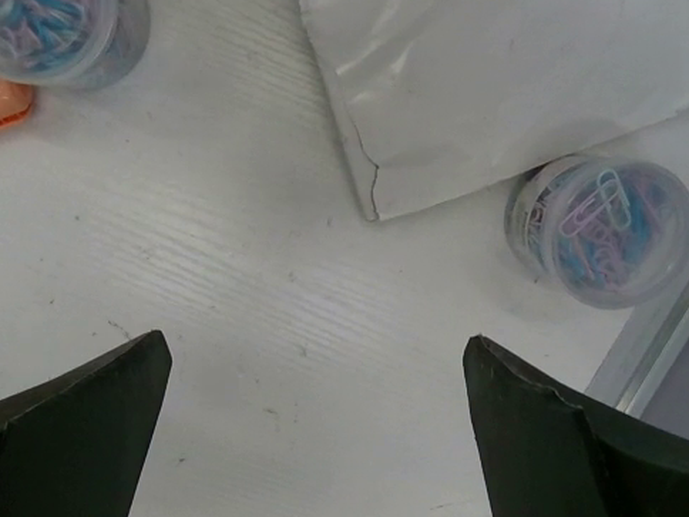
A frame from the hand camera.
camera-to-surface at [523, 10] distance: 9.0 in
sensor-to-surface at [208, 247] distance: 10.2 in
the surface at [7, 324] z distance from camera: 10.3 in
